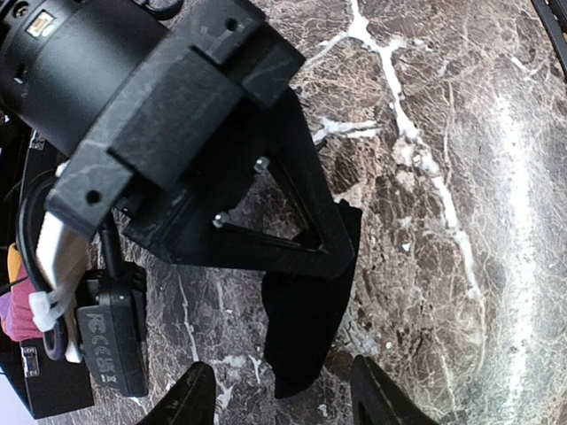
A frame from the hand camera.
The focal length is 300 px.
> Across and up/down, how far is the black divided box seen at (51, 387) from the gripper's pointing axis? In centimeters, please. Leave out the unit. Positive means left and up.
22.7, -15.7
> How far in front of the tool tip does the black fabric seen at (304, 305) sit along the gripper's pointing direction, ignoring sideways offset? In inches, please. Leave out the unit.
2.0
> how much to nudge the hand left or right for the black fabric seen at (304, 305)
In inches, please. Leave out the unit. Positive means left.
-0.4
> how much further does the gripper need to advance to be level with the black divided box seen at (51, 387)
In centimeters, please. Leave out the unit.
5.8
